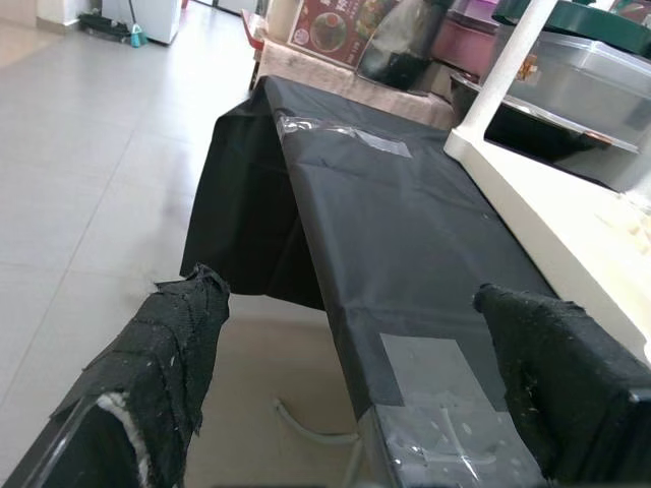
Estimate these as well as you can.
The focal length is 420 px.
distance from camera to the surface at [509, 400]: 8.6 cm
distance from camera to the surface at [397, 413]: 19.5 cm
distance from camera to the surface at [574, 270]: 38.5 cm
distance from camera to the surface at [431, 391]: 21.3 cm
